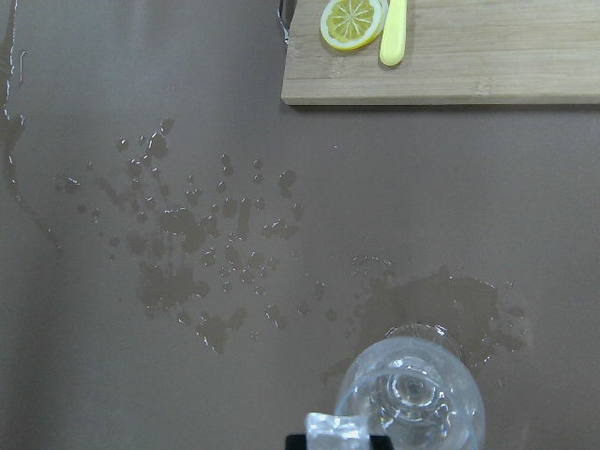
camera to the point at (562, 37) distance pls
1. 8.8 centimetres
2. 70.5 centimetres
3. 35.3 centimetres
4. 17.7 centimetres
3
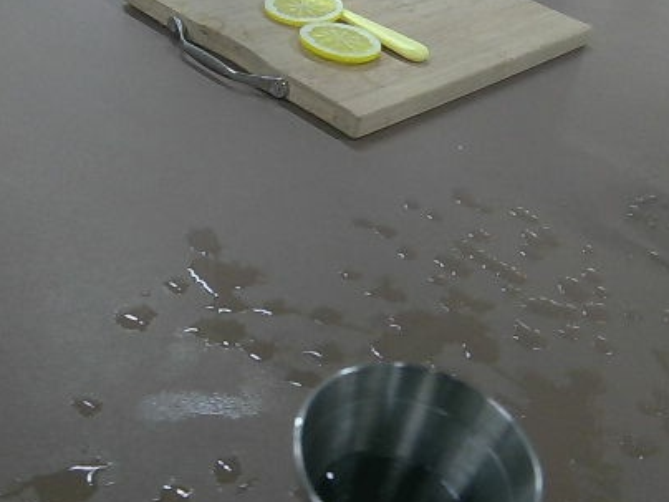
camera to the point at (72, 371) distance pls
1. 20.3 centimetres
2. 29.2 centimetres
2
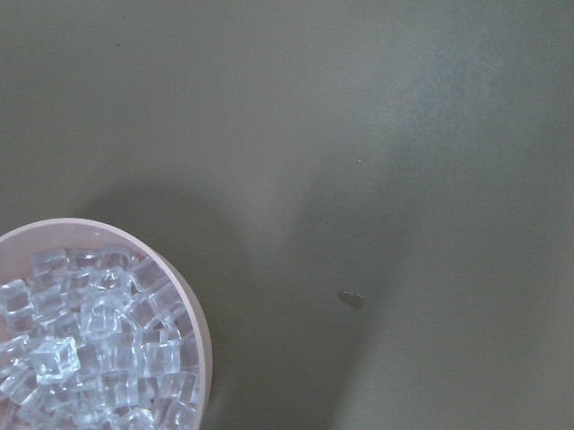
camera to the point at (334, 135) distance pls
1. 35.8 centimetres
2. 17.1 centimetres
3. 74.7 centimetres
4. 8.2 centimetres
1
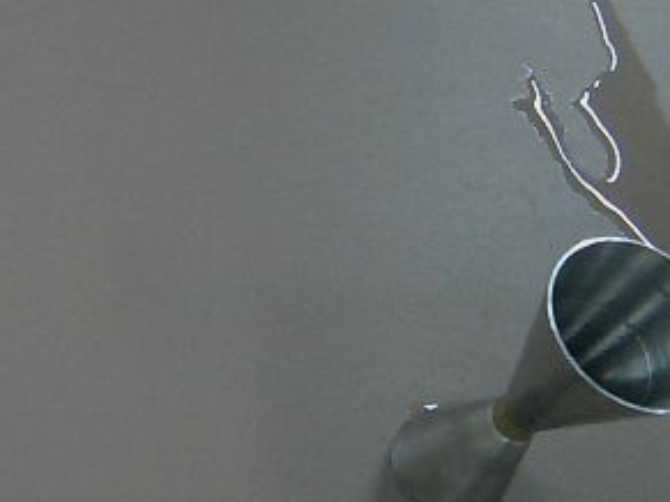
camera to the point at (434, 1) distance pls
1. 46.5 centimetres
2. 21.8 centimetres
1
